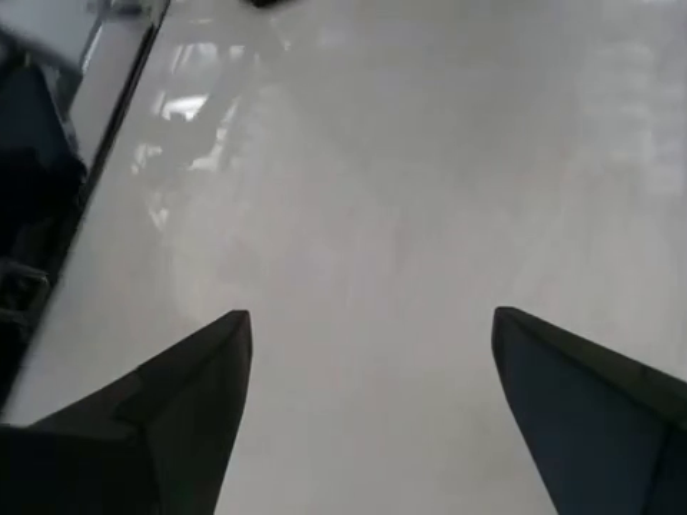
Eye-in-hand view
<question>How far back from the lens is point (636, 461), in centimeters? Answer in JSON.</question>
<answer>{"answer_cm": 6.4}</answer>
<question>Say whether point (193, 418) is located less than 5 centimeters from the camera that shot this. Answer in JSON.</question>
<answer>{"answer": false}</answer>
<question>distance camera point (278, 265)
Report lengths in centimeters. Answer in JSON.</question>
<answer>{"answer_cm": 33.8}</answer>
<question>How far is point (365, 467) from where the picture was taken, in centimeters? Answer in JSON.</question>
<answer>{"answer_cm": 26.8}</answer>
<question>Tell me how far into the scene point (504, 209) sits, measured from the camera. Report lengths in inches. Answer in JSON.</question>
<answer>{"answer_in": 11.3}</answer>
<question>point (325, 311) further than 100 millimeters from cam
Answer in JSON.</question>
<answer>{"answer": true}</answer>
